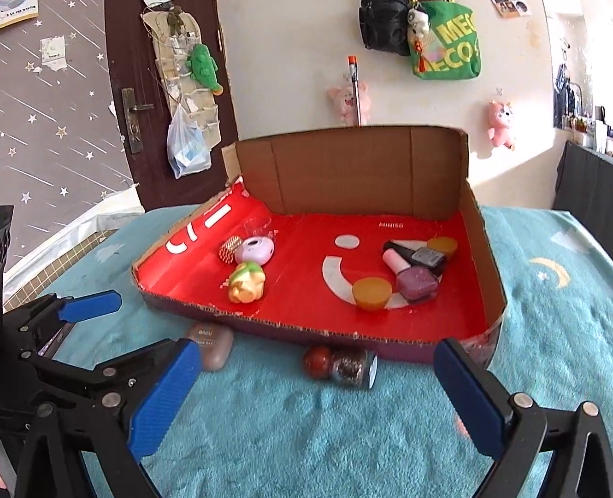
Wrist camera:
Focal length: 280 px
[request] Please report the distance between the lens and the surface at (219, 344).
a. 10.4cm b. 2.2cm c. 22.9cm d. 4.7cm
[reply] c.
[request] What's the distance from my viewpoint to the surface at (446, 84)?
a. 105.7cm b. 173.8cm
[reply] a.
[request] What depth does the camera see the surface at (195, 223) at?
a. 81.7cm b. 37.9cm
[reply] b.
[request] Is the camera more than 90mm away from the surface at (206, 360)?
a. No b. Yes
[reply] b.
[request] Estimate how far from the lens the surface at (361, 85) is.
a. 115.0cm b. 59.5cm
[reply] a.
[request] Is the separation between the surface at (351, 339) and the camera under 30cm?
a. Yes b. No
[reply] a.
